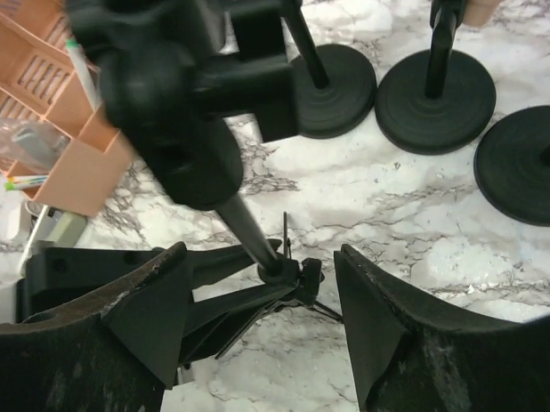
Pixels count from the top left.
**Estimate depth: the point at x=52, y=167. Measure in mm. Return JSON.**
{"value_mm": 392}

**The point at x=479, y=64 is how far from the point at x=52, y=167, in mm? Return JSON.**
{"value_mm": 463}

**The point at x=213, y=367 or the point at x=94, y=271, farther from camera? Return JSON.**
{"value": "point at x=213, y=367"}

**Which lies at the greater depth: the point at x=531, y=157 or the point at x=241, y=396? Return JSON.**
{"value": "point at x=241, y=396"}

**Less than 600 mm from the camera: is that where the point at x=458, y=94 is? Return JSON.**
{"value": true}

